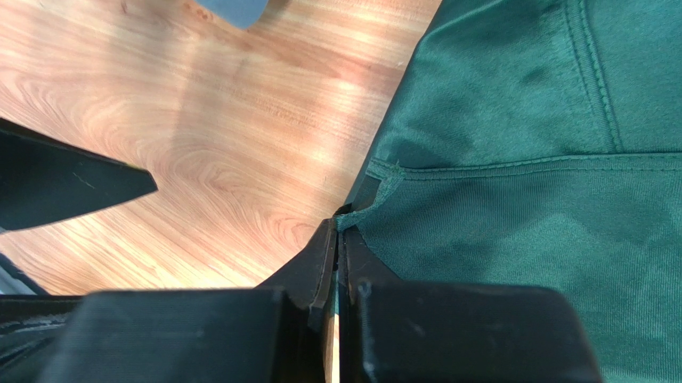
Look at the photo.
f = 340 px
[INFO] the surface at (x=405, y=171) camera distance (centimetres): 16.7
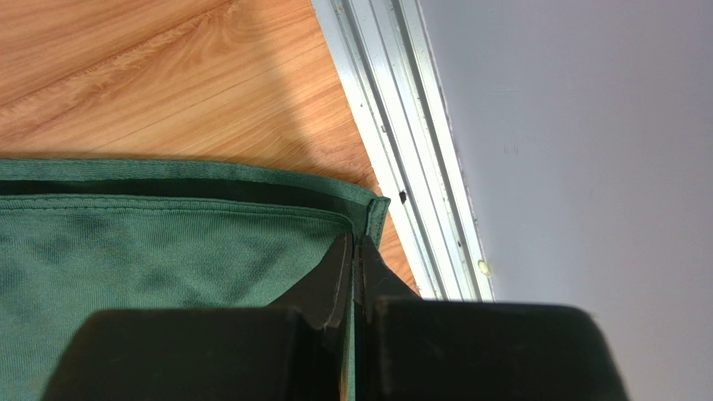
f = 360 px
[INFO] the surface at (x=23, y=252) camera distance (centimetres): 13.4
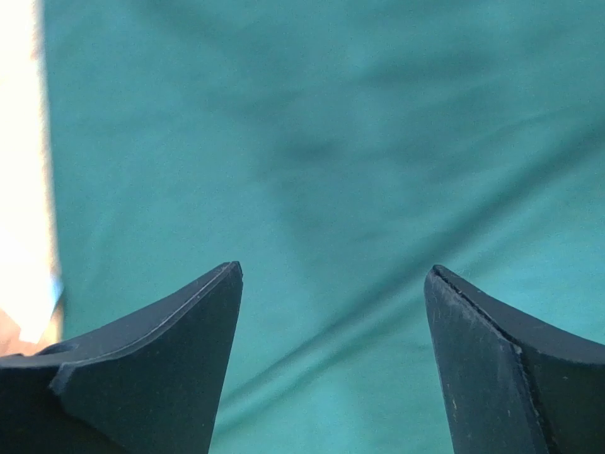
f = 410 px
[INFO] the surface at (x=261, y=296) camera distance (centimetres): 28.5
